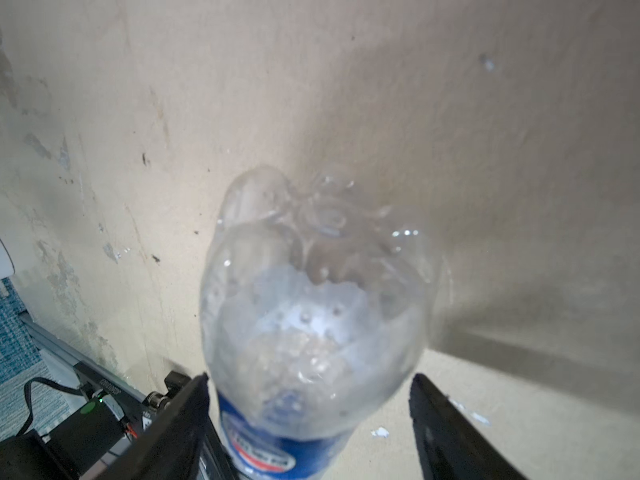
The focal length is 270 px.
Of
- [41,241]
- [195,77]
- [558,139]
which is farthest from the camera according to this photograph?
[41,241]

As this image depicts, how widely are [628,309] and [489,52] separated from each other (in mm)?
75

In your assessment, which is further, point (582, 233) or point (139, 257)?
point (139, 257)

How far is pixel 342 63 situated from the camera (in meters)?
0.085

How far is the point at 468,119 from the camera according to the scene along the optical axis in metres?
0.077

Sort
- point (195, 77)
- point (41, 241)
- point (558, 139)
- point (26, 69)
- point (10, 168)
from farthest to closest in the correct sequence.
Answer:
point (41, 241), point (10, 168), point (26, 69), point (195, 77), point (558, 139)

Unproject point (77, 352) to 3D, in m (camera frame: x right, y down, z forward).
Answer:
(-0.348, 0.151, 0.371)

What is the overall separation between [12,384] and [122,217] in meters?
0.595

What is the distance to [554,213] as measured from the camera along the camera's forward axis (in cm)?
7.6

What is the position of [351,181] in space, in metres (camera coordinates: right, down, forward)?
(0.011, -0.020, 0.098)

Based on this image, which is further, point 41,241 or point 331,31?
point 41,241

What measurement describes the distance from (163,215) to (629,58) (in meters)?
0.188

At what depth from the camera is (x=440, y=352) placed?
0.108 m

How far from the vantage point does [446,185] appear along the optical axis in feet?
0.279

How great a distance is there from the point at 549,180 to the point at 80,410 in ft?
1.589

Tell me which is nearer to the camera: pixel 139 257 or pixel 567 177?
pixel 567 177

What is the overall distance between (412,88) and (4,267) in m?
0.553

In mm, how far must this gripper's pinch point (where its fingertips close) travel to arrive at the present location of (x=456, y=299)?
61

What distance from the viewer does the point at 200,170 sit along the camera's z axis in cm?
13.0

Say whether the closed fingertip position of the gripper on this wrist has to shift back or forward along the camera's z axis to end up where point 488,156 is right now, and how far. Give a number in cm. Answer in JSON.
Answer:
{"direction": "back", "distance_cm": 1.7}

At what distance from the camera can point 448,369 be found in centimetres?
10.9

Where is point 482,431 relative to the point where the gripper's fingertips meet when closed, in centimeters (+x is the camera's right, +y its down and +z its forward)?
(7.1, 2.3, 1.8)

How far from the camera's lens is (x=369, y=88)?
0.277 feet

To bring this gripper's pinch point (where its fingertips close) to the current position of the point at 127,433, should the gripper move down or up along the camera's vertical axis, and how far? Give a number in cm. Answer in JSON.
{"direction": "down", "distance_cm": 17.5}

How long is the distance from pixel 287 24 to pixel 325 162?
4.3 centimetres

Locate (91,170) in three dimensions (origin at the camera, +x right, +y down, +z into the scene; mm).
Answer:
(-156, -44, 176)

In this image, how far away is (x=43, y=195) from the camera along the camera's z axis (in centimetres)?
22.6
